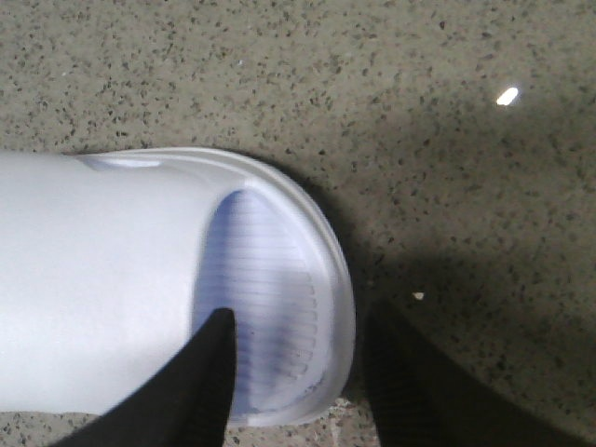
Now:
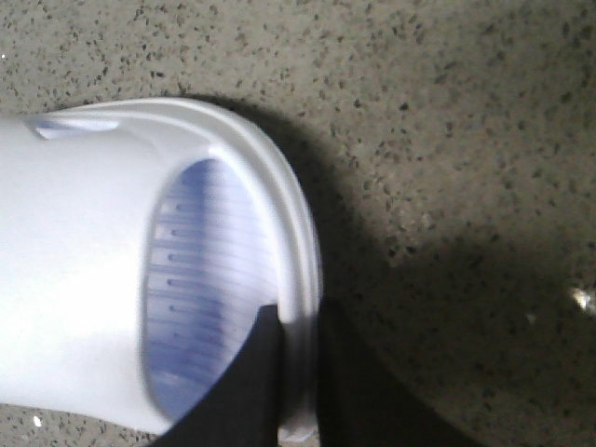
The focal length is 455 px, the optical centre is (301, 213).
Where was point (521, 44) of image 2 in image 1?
[395, 108]
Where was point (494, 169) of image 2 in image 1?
[386, 191]
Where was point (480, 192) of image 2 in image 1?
[378, 208]
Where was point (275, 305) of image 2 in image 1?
moved
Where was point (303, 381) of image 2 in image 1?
on the gripper
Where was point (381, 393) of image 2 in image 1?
on the gripper
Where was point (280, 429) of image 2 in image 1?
on the gripper
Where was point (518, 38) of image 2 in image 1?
[392, 105]
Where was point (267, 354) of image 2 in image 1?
on the gripper
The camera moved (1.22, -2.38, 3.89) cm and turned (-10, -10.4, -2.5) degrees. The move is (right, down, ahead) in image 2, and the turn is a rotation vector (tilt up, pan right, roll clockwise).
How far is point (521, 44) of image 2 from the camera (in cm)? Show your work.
Match in image 1: (395, 108)
Lens distortion: small
Corrected for the turn = (395, 108) rotated by (10, 10.4, 2.5) degrees = (501, 17)
Shift in y = 17 - 44 = -27 px
Pixels from centre = 17 - 213 = -196 px
Depth = (focal length * move down - pixels from centre * move ahead) / shift = (455 * (-2.38) - (-196) * 3.89) / (-27) = (-1082.9 - (-762.44)) / (-27) = -320.46 / (-27) = 11.9 cm
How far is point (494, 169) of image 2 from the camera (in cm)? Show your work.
Match in image 1: (386, 191)
Lens distortion: small
Corrected for the turn = (386, 191) rotated by (10, 10.4, 2.5) degrees = (482, 112)
Shift in y = 112 - 169 = -57 px
Pixels from centre = 112 - 213 = -101 px
Depth = (focal length * move down - pixels from centre * move ahead) / shift = (455 * (-2.38) - (-101) * 3.89) / (-57) = (-1082.9 - (-392.89)) / (-57) = -690.01 / (-57) = 12.1 cm
